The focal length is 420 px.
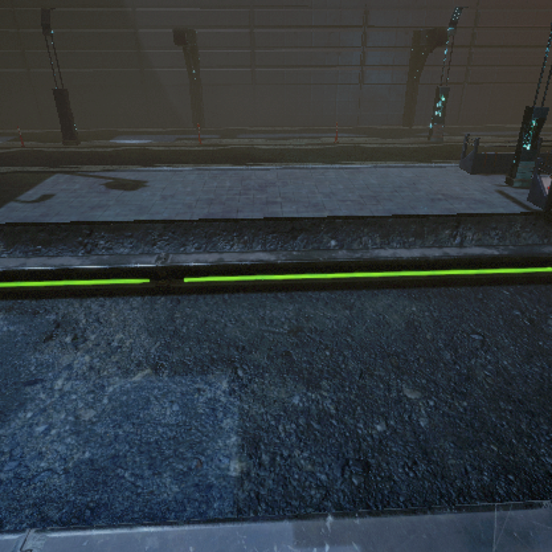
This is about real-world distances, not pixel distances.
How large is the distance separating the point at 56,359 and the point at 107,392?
5.08ft

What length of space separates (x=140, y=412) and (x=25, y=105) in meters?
23.4

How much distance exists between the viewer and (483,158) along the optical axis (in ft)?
48.8

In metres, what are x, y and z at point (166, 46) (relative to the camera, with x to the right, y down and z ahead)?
(-5.80, -12.19, 22.16)

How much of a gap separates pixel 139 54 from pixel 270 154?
1057 centimetres

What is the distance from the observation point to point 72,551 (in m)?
4.40

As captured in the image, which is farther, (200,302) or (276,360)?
(200,302)

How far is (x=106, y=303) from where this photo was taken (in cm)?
981

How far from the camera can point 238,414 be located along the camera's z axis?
6.85m

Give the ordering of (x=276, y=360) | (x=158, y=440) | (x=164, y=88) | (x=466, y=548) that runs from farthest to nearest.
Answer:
(x=164, y=88) → (x=276, y=360) → (x=158, y=440) → (x=466, y=548)

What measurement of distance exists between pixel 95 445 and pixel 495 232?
35.6 ft

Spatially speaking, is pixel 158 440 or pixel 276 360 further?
pixel 276 360

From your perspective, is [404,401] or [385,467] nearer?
[385,467]

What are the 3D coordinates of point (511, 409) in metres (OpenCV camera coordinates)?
(3.81, 2.14, 6.82)

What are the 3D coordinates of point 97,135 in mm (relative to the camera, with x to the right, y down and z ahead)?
(-9366, -7426, 22266)

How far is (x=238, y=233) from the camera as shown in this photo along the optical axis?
37.6ft

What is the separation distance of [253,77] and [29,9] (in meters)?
11.6

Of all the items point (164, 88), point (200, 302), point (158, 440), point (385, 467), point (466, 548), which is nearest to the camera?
point (466, 548)

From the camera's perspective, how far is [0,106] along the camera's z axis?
77.2 ft

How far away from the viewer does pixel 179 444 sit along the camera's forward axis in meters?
6.39

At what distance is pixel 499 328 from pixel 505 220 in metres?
4.33

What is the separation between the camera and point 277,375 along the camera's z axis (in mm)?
7635

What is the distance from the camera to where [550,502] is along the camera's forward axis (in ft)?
15.4
